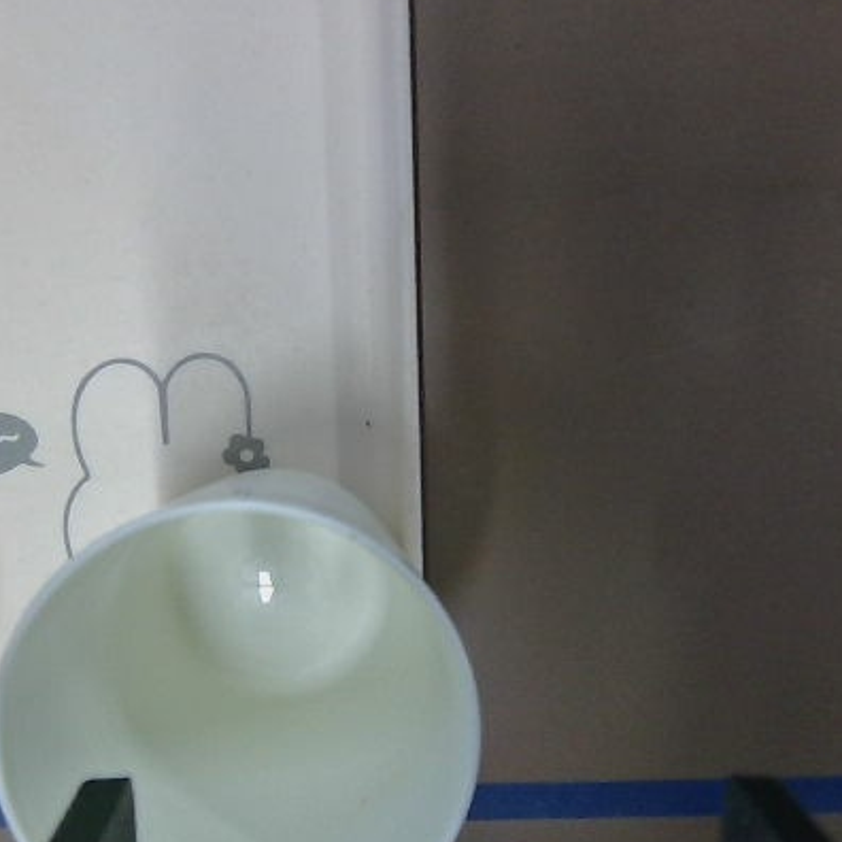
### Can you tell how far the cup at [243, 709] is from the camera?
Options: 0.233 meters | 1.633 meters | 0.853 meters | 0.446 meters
0.233 meters

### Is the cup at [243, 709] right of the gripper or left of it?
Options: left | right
left

